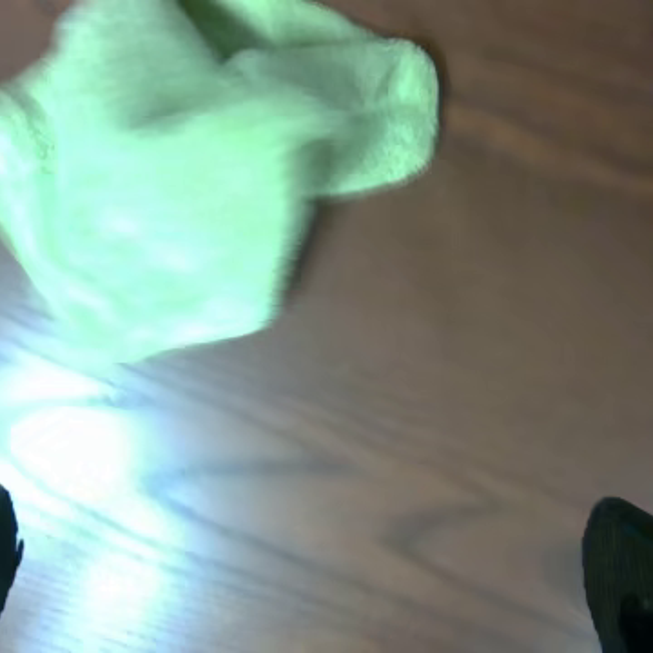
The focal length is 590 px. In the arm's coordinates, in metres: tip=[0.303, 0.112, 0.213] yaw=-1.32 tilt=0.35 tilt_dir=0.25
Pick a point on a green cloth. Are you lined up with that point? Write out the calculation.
Green cloth: at (202, 111)
Where the gripper would land: (297, 355)
Error right in the image ≈ -0.045 m
Error up in the image ≈ 0.118 m
Image right, in the arm's axes = (cos(yaw), sin(yaw)) = (cos(-1.32), sin(-1.32)) = (0.248, -0.969)
Image up, in the arm's axes = (-sin(yaw), cos(yaw)) = (0.969, 0.248)
Move = error right × image right + error up × image up = -0.045 × (0.248, -0.969) + 0.118 × (0.969, 0.248) = (0.103, 0.073) m
Target = tip + move = (0.303, 0.112) + (0.103, 0.073) = (0.406, 0.185) m
Length of the move = √(0.103² + 0.073²) = 0.126 m
Lined up (within 0.02 m)? 0.126 ≥ 0.02, so no
